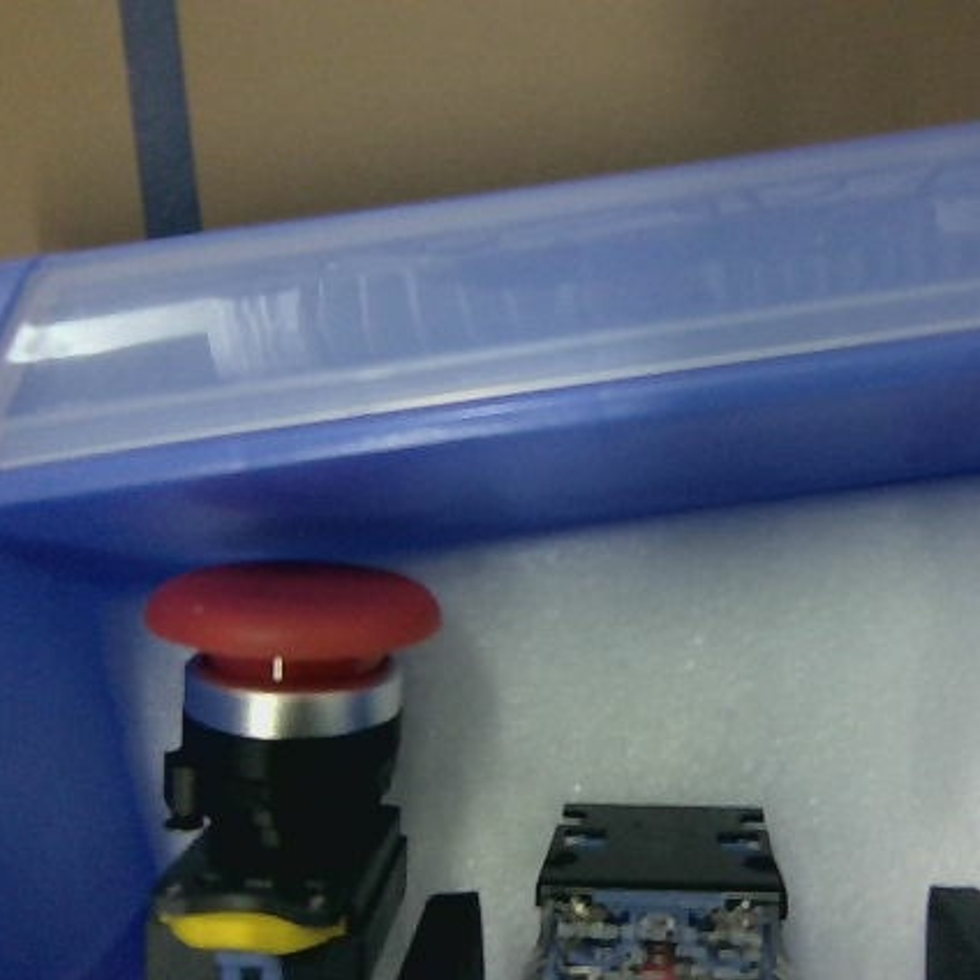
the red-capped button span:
0.038 metres
